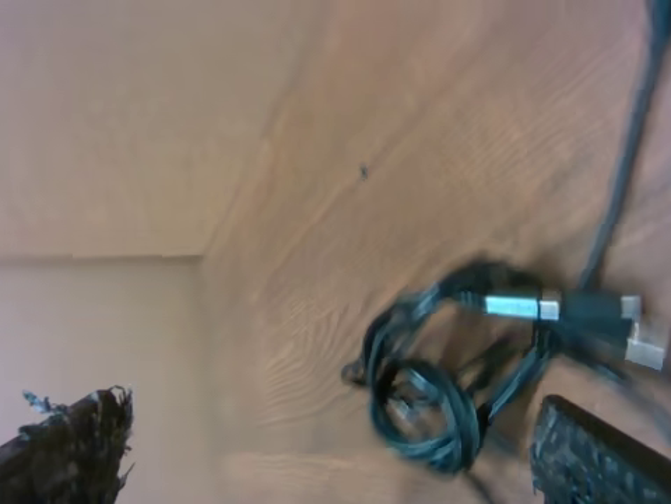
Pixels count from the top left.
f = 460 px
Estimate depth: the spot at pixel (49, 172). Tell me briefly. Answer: The camera is 572 mm from the spot at pixel (49, 172).
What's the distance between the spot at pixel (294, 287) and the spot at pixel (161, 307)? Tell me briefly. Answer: Best guess: 541 mm.
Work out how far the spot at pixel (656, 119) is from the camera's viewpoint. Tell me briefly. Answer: The spot at pixel (656, 119) sits about 171 mm away.
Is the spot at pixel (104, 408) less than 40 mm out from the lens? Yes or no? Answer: no
